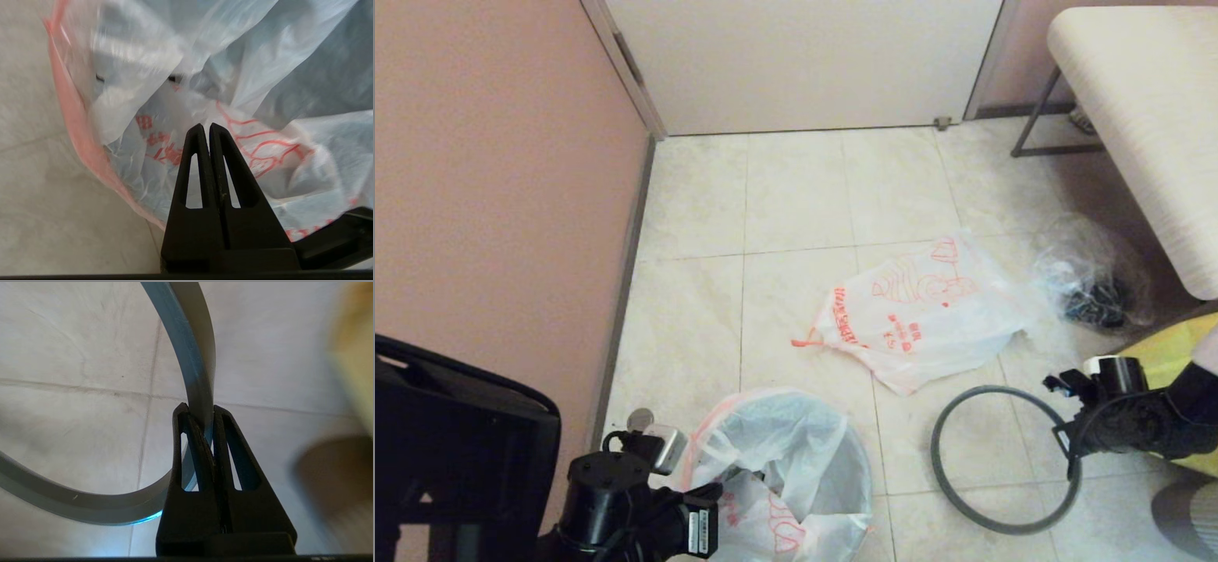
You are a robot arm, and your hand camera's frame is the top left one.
**what's the real distance the spot at (52,238) to the spot at (313,24)
Report lengths in cm. Roughly is fine. Number only.**
49

**If I'm looking through this camera, how far away is the spot at (246,123), in cm? Roughly is fine. Number only.**
25

**Not the pixel distance, the real one: how far is the spot at (246,123) from the spot at (19,154), in cm? Roughly is fine. Number only.**
36

**Not the pixel distance, the real one: how far is the spot at (270,41) from the spot at (266,118), in cm? Roughly is fine. Number only.**
9

**depth from camera for the spot at (19,154)
Report lengths in cm. Roughly is fine. Number only.**
39

